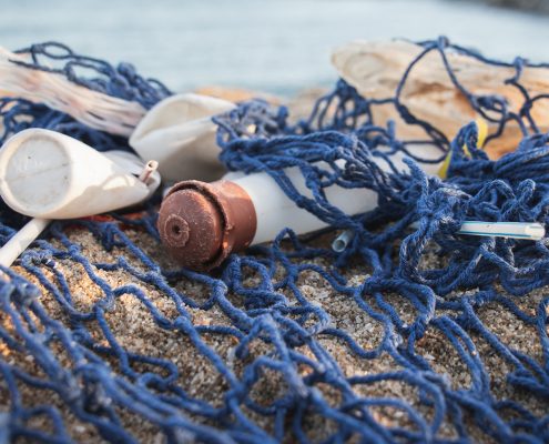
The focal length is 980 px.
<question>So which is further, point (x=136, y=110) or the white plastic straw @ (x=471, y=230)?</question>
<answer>Point (x=136, y=110)</answer>
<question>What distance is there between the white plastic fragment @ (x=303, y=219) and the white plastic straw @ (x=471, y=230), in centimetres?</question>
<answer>8 centimetres</answer>
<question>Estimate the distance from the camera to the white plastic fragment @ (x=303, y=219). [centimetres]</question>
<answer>44 centimetres</answer>
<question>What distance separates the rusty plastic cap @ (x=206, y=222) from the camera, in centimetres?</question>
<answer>40 centimetres</answer>
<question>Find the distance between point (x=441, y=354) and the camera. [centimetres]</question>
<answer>37 centimetres</answer>
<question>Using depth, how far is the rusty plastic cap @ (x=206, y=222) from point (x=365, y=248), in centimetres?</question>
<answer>8 centimetres</answer>
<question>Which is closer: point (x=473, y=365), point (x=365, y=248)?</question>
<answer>Point (x=473, y=365)</answer>
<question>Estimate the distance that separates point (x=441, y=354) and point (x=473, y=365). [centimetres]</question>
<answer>2 centimetres</answer>
